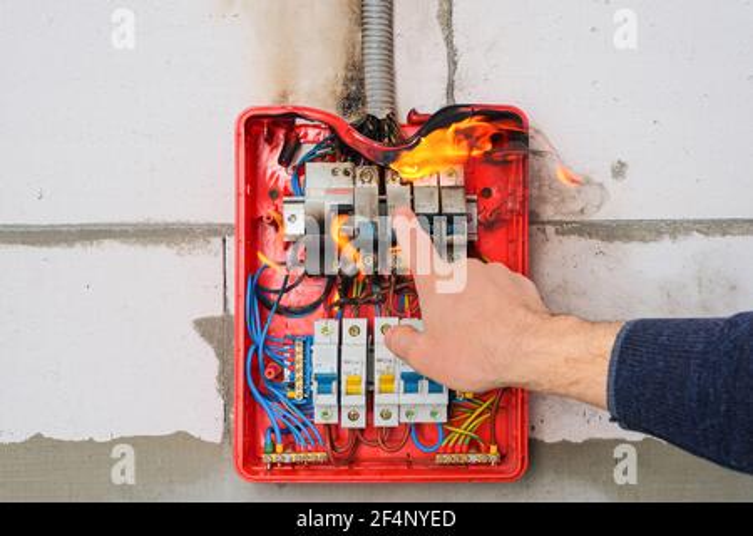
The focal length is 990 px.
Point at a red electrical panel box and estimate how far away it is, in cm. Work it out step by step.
Pixel: (291, 330)
Endpoints: (358, 481), (362, 129)
Apparent size = sqrt((362 - 358)^2 + (481 - 129)^2) = 352 px
True size: about 25.4 cm
Distance = focal length * true size / apparent size = 990 * 25.4 / 352 = 71.4 cm
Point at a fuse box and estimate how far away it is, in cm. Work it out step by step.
Pixel: (368, 293)
Endpoints: (352, 478), (382, 123)
Apparent size = sqrt((382 - 352)^2 + (478 - 123)^2) = 356 px
True size: about 25.5 cm
Distance = focal length * true size / apparent size = 990 * 25.5 / 356 = 70.9 cm
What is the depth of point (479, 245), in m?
0.717
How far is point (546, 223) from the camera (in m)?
0.757
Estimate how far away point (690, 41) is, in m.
0.761
